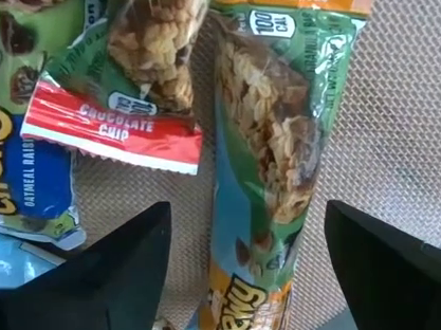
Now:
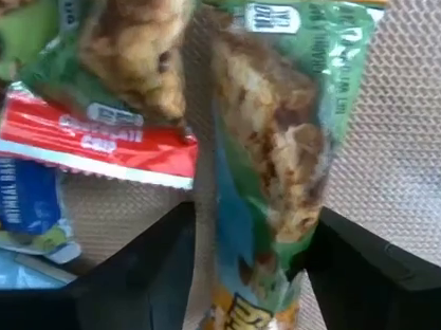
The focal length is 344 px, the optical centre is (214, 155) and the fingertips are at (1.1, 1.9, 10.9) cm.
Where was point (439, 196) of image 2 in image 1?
[413, 188]
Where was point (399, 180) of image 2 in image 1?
[377, 173]
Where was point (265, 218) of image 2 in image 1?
[262, 201]
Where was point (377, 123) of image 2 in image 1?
[359, 121]
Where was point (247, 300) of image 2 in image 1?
[245, 280]
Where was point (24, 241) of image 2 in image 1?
[36, 226]
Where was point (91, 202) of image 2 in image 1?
[96, 193]
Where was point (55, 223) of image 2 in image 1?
[66, 209]
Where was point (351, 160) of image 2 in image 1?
[336, 154]
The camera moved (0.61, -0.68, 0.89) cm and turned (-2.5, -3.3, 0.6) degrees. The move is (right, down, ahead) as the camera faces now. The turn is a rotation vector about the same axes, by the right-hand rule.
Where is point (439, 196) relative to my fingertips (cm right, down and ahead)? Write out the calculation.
Same point in image 1: (413, 188)
Lens distortion: small
Without the rotation = (413, 188) rotated by (2.5, 3.3, -0.6) degrees = (440, 172)
Parallax in y = 172 − 196 = -24 px
Pixels from centre = 172 − 155 = 17 px
Depth = (focal length × move down − pixels from centre × move ahead) ÷ parallax = (344 × (-0.68) − 17 × 0.89) ÷ (-24) = (-233.92 − 15.13) ÷ (-24) = -249.05 ÷ (-24) = 10.4 cm
Right of the camera = (x − centre x) × depth ÷ focal length = (439 − 214) × 10.4 ÷ 344 = 6.8 cm
Down from the camera = (y − centre y) × depth ÷ focal length = (196 − 155) × 10.4 ÷ 344 = 1.2 cm
Offset = (right, down, depth) − fingertips = (6.8, 1.2, 10.4) − (1.1, 1.9, 10.9) = (5.7, -0.7, -0.5) cm
Would closing now pinch that exact spot? no
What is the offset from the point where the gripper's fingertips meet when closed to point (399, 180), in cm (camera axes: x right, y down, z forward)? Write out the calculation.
Same point in image 1: (377, 173)
Lens distortion: small
Without the rotation = (377, 173) rotated by (2.5, 3.3, -0.6) degrees = (402, 156)
Parallax in y = 156 − 180 = -24 px
Pixels from centre = 156 − 155 = 1 px
Depth = (focal length × move down − pixels from centre × move ahead) ÷ parallax = (344 × (-0.68) − 1 × 0.89) ÷ (-24) = (-233.92 − 0.89) ÷ (-24) = -234.81 ÷ (-24) = 9.8 cm
Right of the camera = (x − centre x) × depth ÷ focal length = (399 − 214) × 9.8 ÷ 344 = 5.3 cm
Down from the camera = (y − centre y) × depth ÷ focal length = (180 − 155) × 9.8 ÷ 344 = 0.7 cm
Offset = (right, down, depth) − fingertips = (5.3, 0.7, 9.8) − (1.1, 1.9, 10.9) = (4.2, -1.2, -1.1) cm
Would closing now pinch that exact spot? maybe
